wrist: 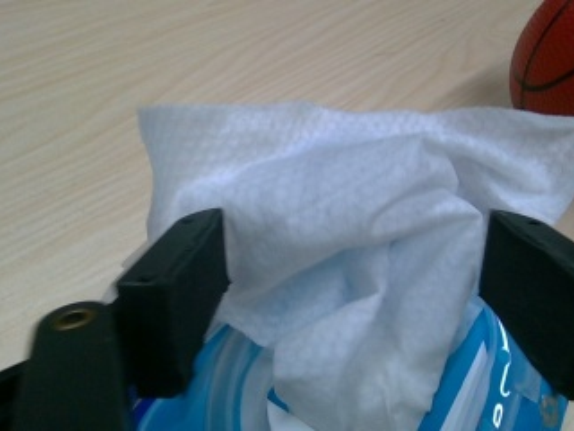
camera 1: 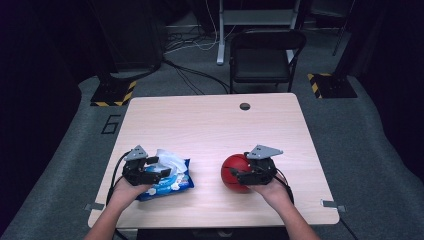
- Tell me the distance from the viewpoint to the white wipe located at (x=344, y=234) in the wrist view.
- ~0.091 m
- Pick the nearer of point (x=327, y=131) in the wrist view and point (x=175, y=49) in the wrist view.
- point (x=327, y=131) in the wrist view
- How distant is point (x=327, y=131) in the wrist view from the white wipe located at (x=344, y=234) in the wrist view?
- ~0.031 m
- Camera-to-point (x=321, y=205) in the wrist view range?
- ~0.092 m
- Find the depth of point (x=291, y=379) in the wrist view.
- ~0.085 m
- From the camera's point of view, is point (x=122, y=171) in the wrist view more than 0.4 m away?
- no
